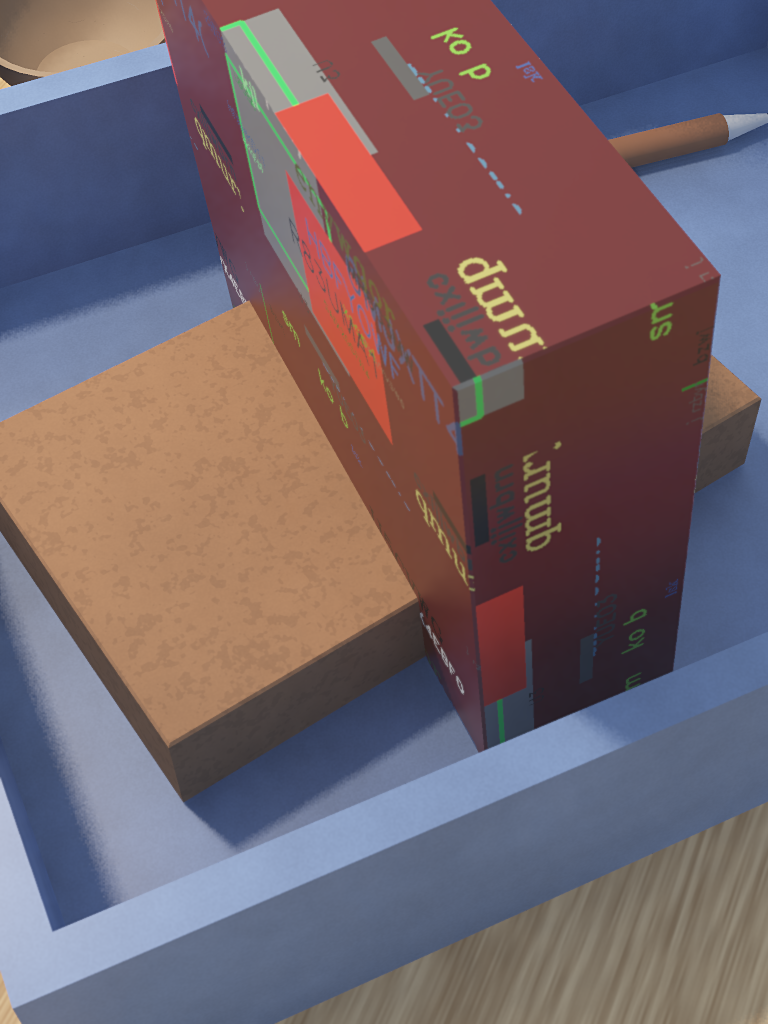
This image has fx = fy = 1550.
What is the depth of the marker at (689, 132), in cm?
60.0
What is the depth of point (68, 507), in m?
0.457
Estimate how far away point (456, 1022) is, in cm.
40.0
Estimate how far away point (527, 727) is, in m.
0.432
